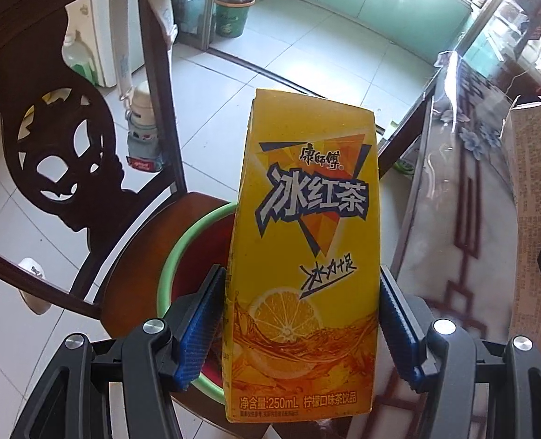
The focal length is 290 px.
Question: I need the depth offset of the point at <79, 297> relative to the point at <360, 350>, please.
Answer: Approximately 310 millimetres.

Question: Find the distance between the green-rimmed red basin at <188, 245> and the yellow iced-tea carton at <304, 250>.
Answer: Approximately 221 millimetres.

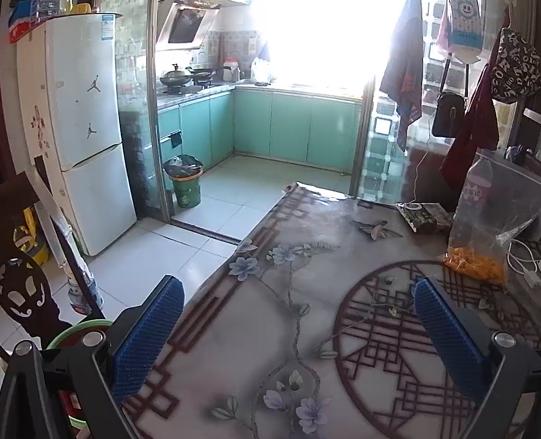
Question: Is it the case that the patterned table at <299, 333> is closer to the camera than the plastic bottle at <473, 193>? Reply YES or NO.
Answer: YES.

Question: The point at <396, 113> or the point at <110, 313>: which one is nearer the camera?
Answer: The point at <396, 113>.

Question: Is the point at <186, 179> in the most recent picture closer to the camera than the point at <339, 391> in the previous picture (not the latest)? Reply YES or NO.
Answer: NO.

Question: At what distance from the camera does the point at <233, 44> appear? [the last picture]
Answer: Approximately 2984 millimetres.

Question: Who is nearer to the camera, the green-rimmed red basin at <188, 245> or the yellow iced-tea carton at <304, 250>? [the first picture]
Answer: The yellow iced-tea carton.

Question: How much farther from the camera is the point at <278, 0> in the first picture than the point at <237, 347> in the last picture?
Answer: 1607 millimetres.

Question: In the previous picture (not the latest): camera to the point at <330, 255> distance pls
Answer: Approximately 100 millimetres.

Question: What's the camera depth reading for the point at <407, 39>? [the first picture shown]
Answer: Approximately 1982 millimetres.

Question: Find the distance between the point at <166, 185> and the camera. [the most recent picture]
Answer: Approximately 1976 millimetres.

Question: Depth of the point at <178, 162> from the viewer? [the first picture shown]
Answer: Approximately 525 millimetres.

